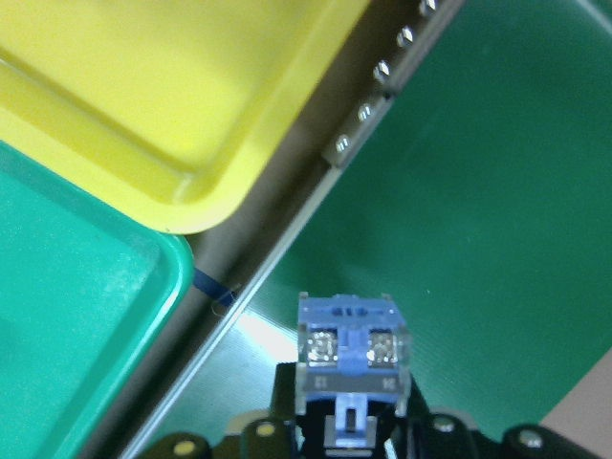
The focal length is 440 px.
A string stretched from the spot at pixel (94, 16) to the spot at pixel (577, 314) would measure 26 centimeters.
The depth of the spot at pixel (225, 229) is 25 centimeters.
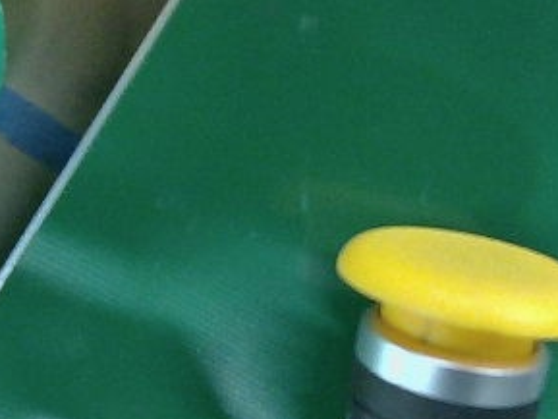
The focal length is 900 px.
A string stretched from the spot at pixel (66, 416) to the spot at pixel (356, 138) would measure 7 centimeters.
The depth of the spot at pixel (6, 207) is 21 centimeters.
